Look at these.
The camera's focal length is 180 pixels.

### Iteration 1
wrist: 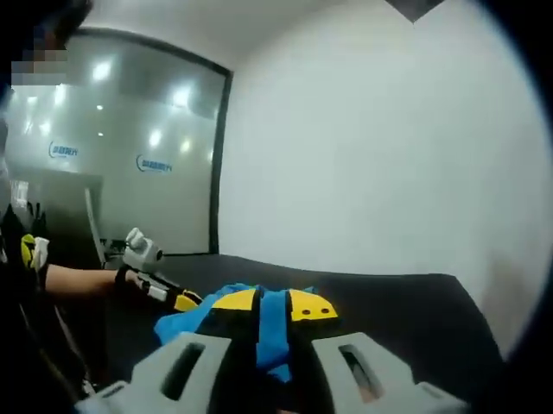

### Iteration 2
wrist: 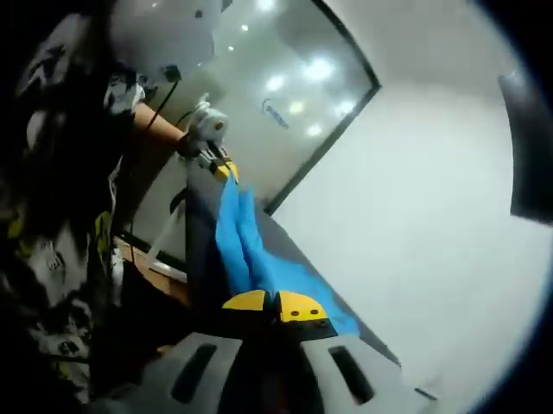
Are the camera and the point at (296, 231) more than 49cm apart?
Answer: yes
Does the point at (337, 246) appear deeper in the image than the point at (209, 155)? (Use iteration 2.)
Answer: yes
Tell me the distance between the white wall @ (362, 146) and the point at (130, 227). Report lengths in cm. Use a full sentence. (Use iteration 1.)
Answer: The straight-line distance between the white wall @ (362, 146) and the point at (130, 227) is 117.3cm.
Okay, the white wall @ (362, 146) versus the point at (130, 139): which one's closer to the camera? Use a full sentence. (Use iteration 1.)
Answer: In the comparison between the white wall @ (362, 146) and the point at (130, 139), the closer to the camera is the white wall @ (362, 146).
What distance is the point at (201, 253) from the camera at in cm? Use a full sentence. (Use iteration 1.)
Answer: The range from the camera to the point at (201, 253) is 109.9cm.
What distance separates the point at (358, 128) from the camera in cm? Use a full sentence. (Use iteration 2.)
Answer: The distance from the camera to the point at (358, 128) comes out to 118.6cm.
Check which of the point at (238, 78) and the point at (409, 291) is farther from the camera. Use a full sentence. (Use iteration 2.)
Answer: Between the point at (238, 78) and the point at (409, 291), the one lying at greater depth is the point at (238, 78).
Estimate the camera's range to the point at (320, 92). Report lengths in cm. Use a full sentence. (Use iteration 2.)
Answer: In camera coordinates, the point at (320, 92) has a depth of 109.4cm.
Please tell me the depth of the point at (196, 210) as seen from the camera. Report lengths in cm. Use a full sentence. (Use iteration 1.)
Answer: Measured from the camera, the point at (196, 210) is 109.2cm away.
